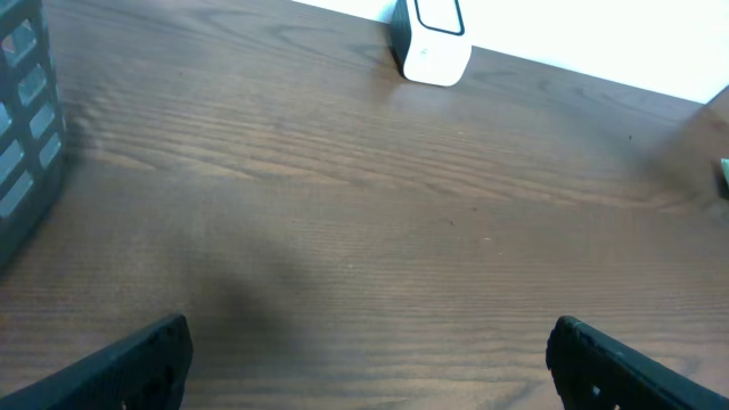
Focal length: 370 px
Seen from the camera, of pixel (x=493, y=385) and pixel (x=660, y=162) the further one is pixel (x=660, y=162).
Pixel (x=279, y=99) appears at a camera distance of 38.9 cm.
The distance between the lens and pixel (x=222, y=242) is 27.1 cm.
The depth of pixel (x=88, y=228) is 24.6 cm.
The z-distance from the camera to pixel (x=197, y=328) is 23.1 cm.
A straight line from pixel (x=279, y=99) to pixel (x=493, y=385) would be 32.9 cm long.
